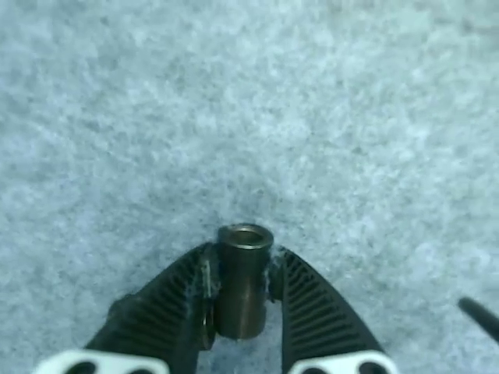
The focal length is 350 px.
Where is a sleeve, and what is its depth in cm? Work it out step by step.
Location: (243, 284)
Edges: (241, 338), (246, 224)
Apparent size = sqrt((246 - 241)**2 + (338 - 224)**2) = 114 px
Real size ~ 3.6 cm
Distance = focal length * real size / apparent size = 350 * 3.6 / 114 = 11.1 cm
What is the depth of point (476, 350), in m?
0.13
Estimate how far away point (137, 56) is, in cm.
10.5
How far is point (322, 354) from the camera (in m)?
0.08
